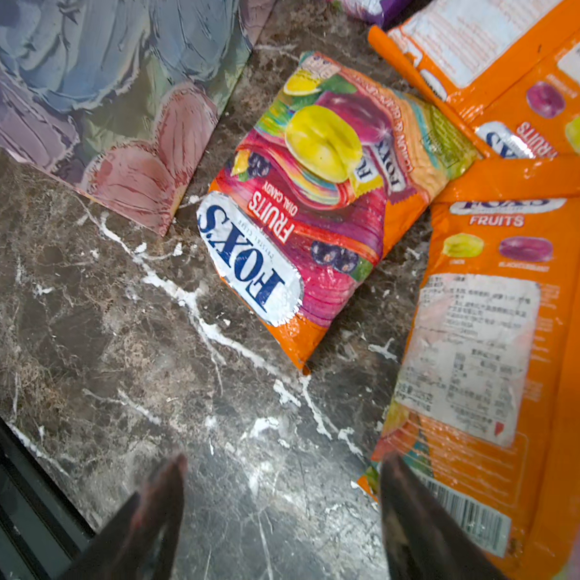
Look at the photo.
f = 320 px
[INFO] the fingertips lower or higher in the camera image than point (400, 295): lower
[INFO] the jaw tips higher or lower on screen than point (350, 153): lower
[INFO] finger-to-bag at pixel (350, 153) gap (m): 0.139
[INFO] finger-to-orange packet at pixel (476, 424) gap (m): 0.082
